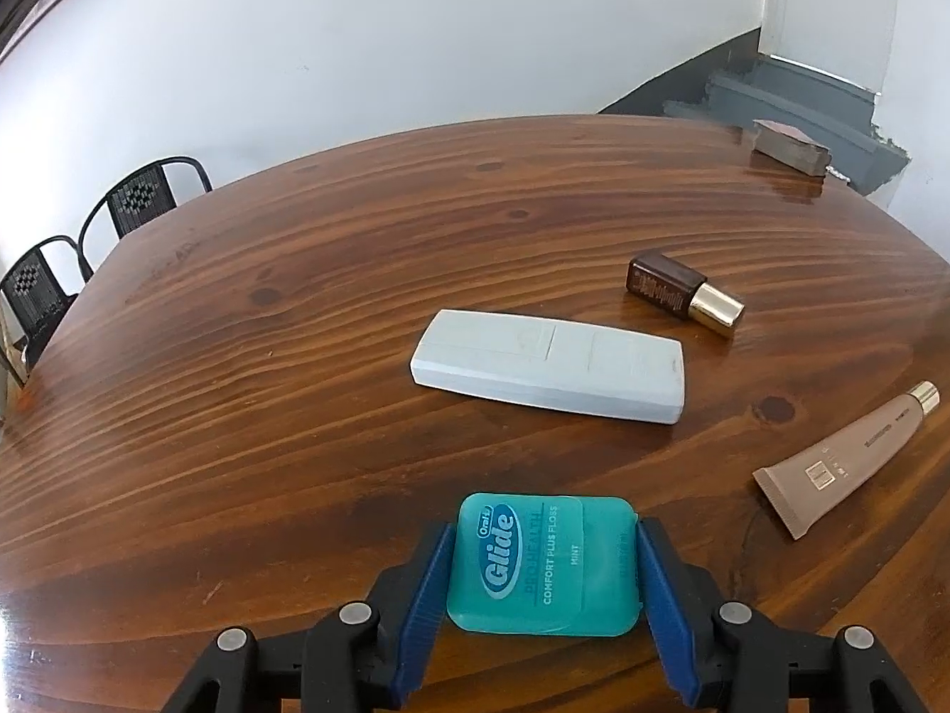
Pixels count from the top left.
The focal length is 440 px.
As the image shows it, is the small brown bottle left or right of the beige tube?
left
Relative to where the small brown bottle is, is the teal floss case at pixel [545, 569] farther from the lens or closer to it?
closer
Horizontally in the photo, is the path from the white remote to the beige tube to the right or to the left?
right
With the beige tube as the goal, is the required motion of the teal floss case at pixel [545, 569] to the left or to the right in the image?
right
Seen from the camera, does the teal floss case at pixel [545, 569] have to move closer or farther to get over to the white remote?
farther
